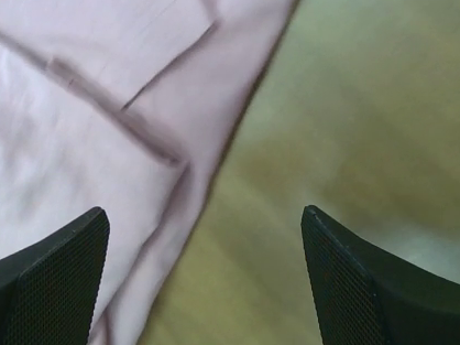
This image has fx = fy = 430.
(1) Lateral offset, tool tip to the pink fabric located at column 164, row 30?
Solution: 1.7 centimetres to the left
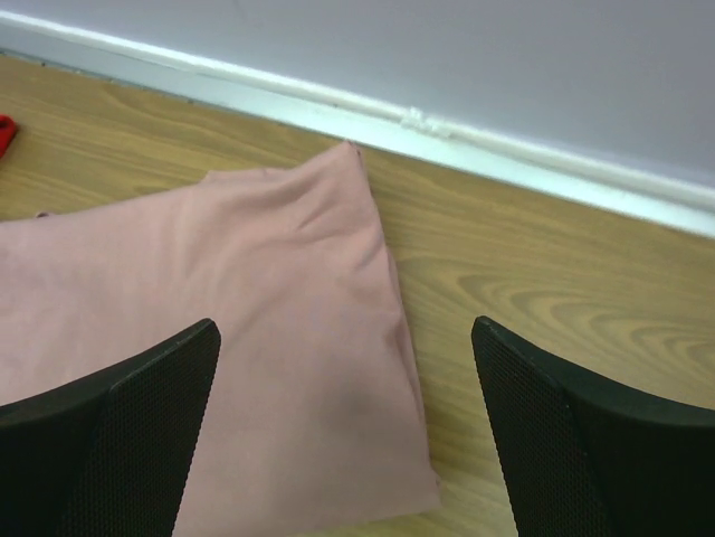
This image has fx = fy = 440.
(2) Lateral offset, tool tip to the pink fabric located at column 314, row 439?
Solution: 1.9 centimetres to the left
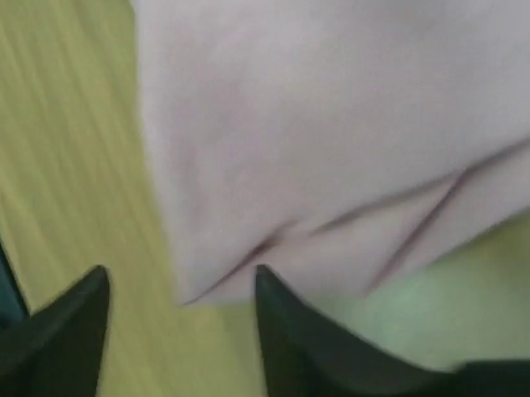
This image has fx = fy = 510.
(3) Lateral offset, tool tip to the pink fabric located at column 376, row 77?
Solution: 6.3 centimetres to the right
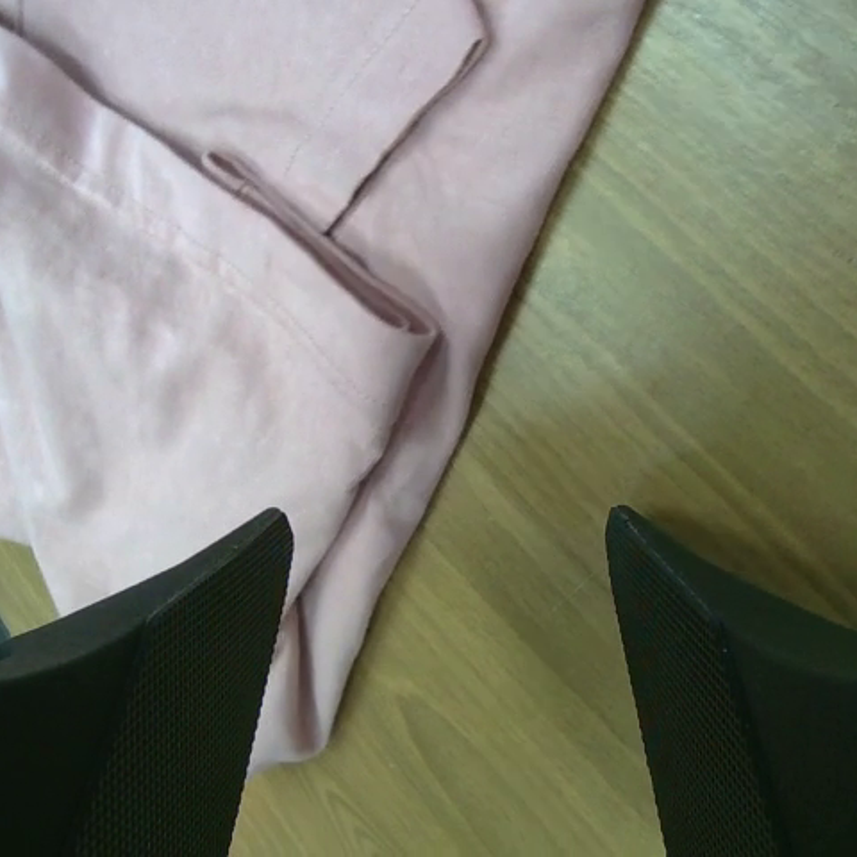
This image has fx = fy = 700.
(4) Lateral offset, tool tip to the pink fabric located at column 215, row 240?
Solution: 6.4 centimetres to the left
